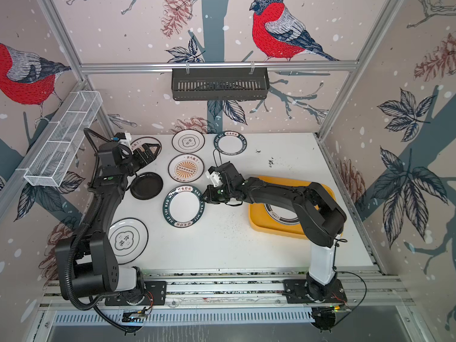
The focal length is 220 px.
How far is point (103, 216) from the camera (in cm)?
49.5
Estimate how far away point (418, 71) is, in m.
0.675
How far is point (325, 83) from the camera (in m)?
1.024
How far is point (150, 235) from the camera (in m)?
0.877
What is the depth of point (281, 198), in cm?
57.0
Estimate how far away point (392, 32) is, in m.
0.803
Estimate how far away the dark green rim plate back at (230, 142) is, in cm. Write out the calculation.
Opposite edges: (215, 135), (244, 149)
Actual size ~ 17.7 cm
Size in pixels = sqrt((244 - 215)**2 + (149 - 135)**2) = 32 px
Distance from the camera = focal length * actual size / size in pixels = 220 * 17.7 / 32 = 121.7 cm
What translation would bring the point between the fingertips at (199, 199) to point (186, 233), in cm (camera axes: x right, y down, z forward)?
-5.1, 13.0, -2.5
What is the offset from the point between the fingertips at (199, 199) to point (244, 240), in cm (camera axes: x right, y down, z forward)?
17.9, 15.4, -4.2
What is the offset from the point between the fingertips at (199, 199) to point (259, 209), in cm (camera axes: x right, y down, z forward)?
24.7, 4.2, -0.1
